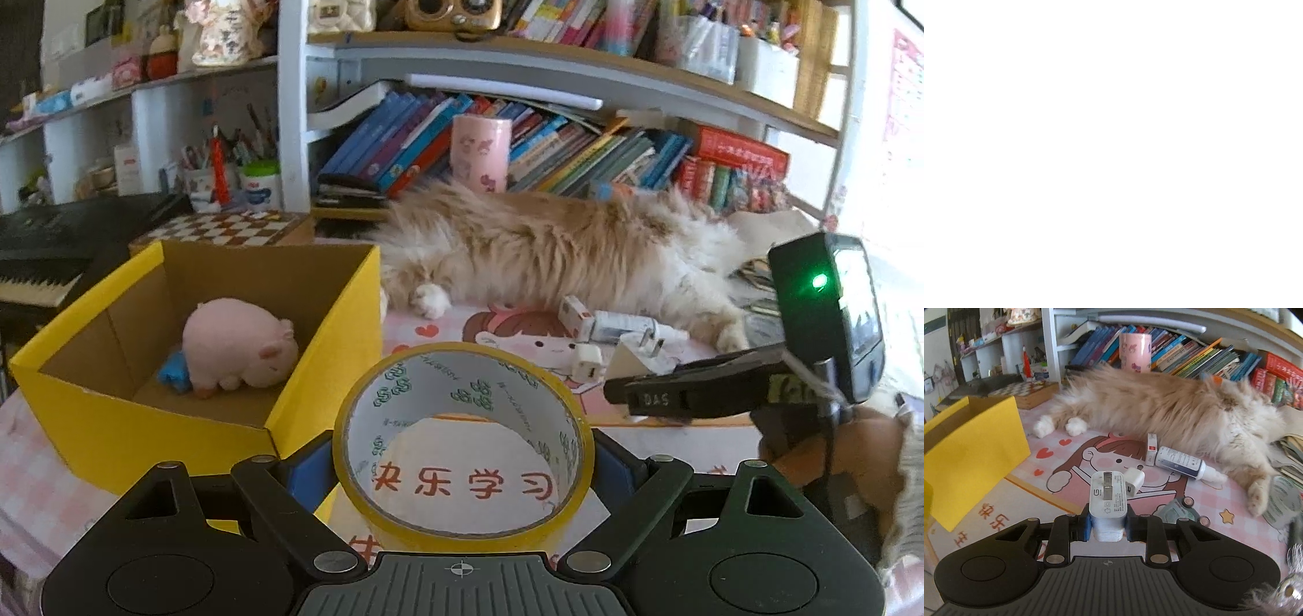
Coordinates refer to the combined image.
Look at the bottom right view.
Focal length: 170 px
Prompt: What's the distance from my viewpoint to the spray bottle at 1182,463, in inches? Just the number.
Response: 9.5

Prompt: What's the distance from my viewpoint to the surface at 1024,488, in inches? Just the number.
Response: 9.7

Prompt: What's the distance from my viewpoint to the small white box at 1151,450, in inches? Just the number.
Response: 10.3

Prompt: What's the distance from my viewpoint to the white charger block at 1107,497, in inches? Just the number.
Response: 4.2

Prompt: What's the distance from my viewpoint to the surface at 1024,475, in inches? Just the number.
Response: 10.6

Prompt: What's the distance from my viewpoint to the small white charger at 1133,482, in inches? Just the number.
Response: 8.6

